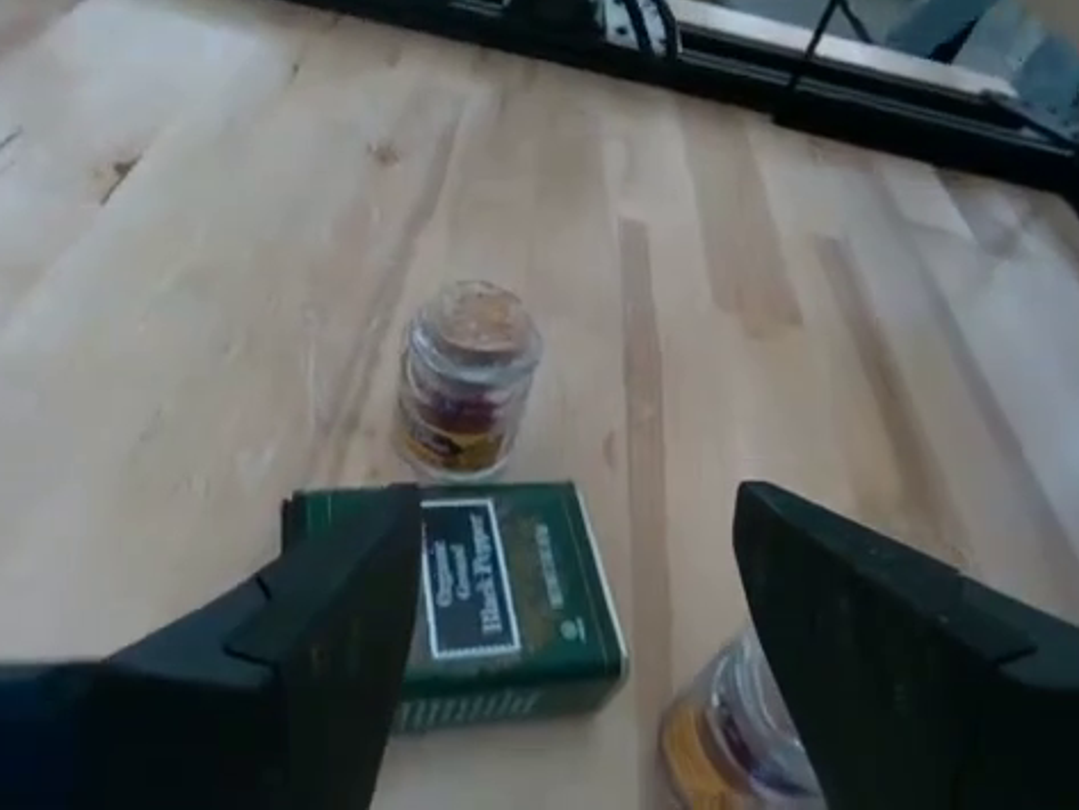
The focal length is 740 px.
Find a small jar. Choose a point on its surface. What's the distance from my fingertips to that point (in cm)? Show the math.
Where the fingertips would meet: pixel (581, 521), depth ≈ 10.9 cm
Small jar: pixel (473, 341), depth ≈ 20.6 cm
Ahead = object depth − fingertip depth = 20.6 − 10.9 = 9.7 cm
Right of the fingertips ≈ -2.1 cm
Down from the fingertips ≈ -3.4 cm
Distance = √(ahead² + right² + down²) = √(9.7² + (-2.1)² + (-3.4)²) = 10.5 cm
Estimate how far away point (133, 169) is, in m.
0.319
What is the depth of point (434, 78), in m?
0.428
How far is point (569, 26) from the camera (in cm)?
46.3
